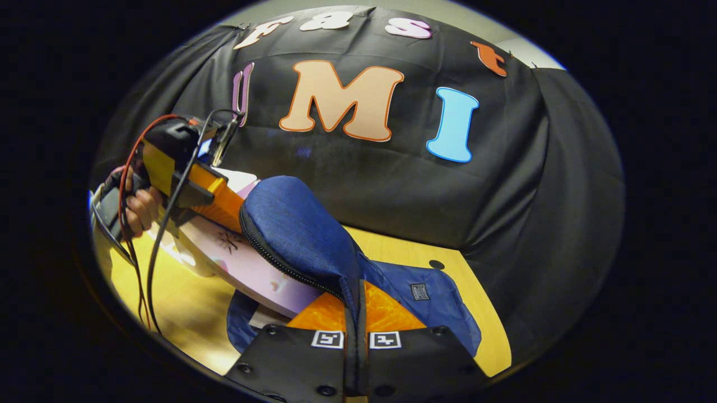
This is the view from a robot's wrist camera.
Tell me how far it is between the spot at x=377, y=253 and the spot at x=406, y=194.
1. 85.7 centimetres
2. 45.7 centimetres
3. 24.3 centimetres
Answer:
3
distance from the spot at x=490, y=206 to the spot at x=389, y=329?
1. 70.4 centimetres
2. 99.2 centimetres
3. 139.8 centimetres
4. 196.9 centimetres
Answer:
1
How far is the spot at x=392, y=235 from me, looking through this camera?
1. 29.7 centimetres
2. 65.1 centimetres
Answer:
2
